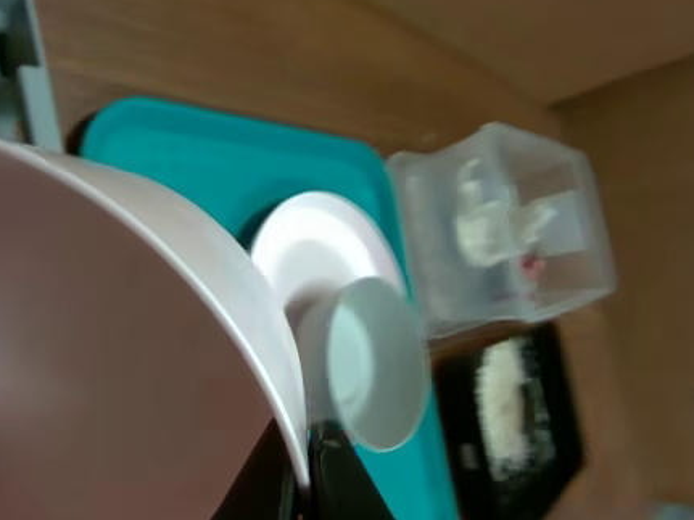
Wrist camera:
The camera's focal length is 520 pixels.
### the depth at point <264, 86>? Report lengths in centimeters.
41.1 centimeters

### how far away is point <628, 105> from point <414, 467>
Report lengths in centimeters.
89.8 centimeters

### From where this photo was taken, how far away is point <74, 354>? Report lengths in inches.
4.5 inches

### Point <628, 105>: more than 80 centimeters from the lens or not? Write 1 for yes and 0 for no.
1

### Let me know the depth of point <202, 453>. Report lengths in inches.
4.7 inches

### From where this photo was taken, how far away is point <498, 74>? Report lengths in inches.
33.5 inches

